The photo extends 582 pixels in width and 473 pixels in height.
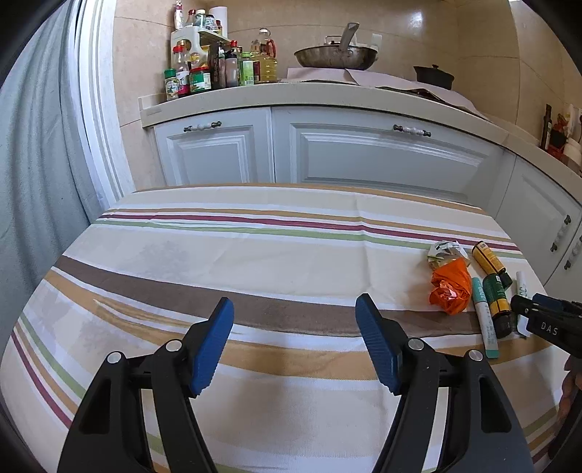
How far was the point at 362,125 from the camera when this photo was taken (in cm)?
52.8

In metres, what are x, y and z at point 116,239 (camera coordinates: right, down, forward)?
(-0.269, -0.006, 0.259)

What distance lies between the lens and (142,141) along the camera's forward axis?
0.539 m

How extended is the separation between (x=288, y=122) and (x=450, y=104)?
51.5cm

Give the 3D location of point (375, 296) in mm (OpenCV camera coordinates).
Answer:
(73, 47, 187)

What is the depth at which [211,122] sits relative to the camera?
538 millimetres

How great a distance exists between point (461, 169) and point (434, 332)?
678 mm

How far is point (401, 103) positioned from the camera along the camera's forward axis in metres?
0.458

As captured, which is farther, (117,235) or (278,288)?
(117,235)

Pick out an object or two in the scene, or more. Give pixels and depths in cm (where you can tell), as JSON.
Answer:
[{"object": "orange plastic bag", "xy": [450, 291], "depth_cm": 14.1}, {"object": "curtain", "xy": [36, 164]}, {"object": "black pot", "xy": [435, 76], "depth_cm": 56.0}, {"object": "wok", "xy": [335, 56], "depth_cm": 54.2}]

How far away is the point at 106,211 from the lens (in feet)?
1.106

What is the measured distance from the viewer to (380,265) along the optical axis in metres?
0.219

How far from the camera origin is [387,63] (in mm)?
765

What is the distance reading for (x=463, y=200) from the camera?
0.629 meters

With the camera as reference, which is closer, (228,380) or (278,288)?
(228,380)

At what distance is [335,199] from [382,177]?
1.268ft

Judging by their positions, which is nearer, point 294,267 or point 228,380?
point 228,380
